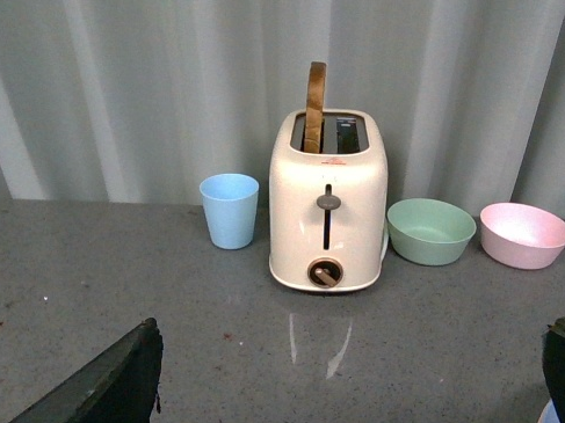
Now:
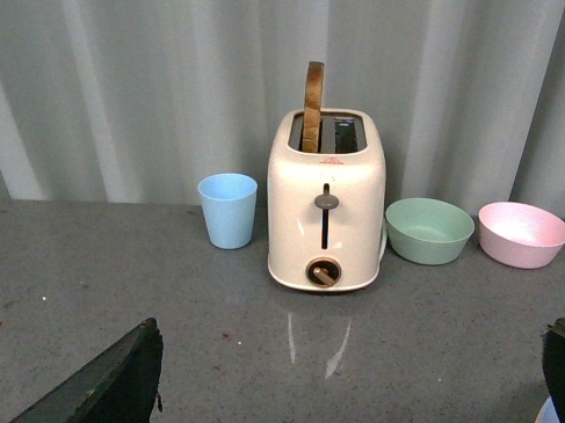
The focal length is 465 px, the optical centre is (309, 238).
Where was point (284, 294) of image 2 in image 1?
[286, 295]
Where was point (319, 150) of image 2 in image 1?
[321, 150]
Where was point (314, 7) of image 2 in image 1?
[317, 7]
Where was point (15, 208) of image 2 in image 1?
[16, 207]
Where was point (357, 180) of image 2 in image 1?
[359, 180]
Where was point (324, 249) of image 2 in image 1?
[326, 250]
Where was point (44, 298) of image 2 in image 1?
[46, 298]
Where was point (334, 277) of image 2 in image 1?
[336, 278]
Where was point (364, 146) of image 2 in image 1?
[366, 147]
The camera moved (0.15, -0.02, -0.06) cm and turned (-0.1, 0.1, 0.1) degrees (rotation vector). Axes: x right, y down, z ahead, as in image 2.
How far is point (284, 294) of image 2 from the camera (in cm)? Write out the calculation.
In image 1: (286, 295)
Lens distortion: small
Corrected for the turn = (286, 295) rotated by (0.1, -0.1, -0.1) degrees = (285, 294)
Parallax in x = 285 - 284 = 1 px, too small to triangulate
Estimated depth: about 55.5 cm
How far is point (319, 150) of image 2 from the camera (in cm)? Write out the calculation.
In image 1: (321, 150)
Lens distortion: small
Corrected for the turn = (321, 150) rotated by (0.1, -0.1, -0.1) degrees = (320, 149)
Parallax in x = 320 - 319 = 1 px, too small to triangulate
Estimated depth: about 53.7 cm
